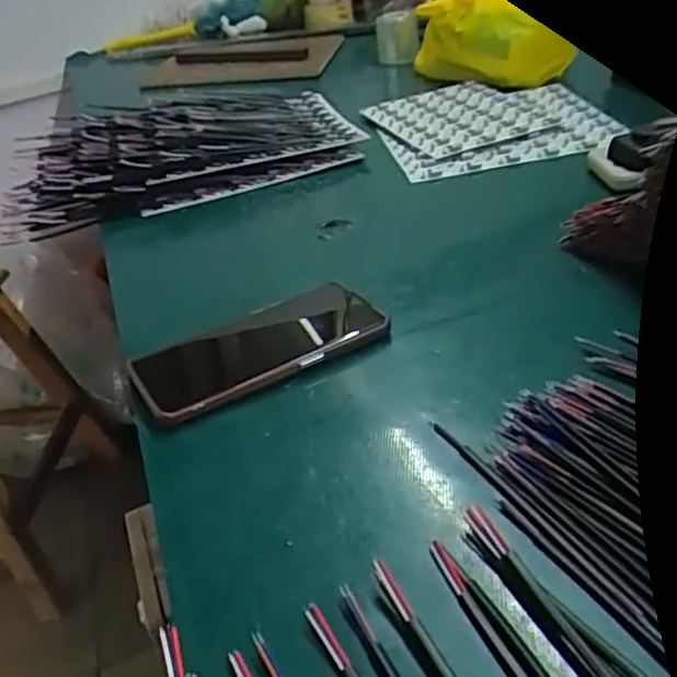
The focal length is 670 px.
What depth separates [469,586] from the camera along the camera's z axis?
28.8 cm

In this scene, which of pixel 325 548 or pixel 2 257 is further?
pixel 2 257

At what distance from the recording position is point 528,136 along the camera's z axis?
0.675 m

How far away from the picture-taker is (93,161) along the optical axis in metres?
0.733

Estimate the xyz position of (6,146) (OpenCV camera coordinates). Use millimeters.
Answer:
(-624, -361, 1255)

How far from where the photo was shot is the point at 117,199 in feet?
2.234

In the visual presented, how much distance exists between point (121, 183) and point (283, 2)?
0.604 m

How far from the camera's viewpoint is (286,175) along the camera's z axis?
69.6 cm

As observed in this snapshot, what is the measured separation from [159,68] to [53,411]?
685 millimetres

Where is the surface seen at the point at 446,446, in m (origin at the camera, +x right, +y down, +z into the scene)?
(0.058, 0.058, 0.358)

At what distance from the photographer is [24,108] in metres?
1.255

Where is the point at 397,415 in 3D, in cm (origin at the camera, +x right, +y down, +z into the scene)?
(3.4, 4.4, 38.3)

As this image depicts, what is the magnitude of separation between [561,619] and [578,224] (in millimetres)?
313

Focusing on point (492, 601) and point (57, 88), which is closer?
point (492, 601)

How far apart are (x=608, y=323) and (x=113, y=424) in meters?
1.104

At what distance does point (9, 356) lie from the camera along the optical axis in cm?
125.9

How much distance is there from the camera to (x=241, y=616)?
0.287m

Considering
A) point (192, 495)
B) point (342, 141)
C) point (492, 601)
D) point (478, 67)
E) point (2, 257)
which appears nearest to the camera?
point (492, 601)

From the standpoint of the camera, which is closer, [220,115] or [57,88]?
[220,115]

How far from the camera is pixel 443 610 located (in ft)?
0.925

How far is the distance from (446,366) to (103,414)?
105.0 centimetres

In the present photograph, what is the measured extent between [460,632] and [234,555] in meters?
0.108

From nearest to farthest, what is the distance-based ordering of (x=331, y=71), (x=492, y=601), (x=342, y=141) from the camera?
(x=492, y=601)
(x=342, y=141)
(x=331, y=71)
